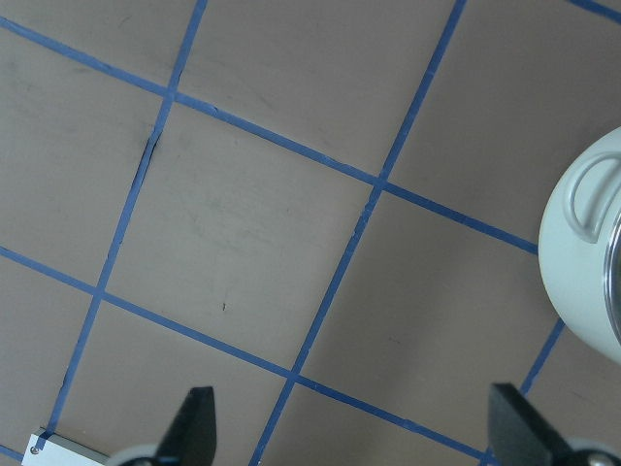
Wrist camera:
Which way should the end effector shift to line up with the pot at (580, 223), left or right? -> Easy: right.
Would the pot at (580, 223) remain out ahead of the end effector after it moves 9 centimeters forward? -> Yes.
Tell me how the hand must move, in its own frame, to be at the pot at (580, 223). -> You'd move 21.0 centimeters right, 4.4 centimeters up and 21.6 centimeters forward.
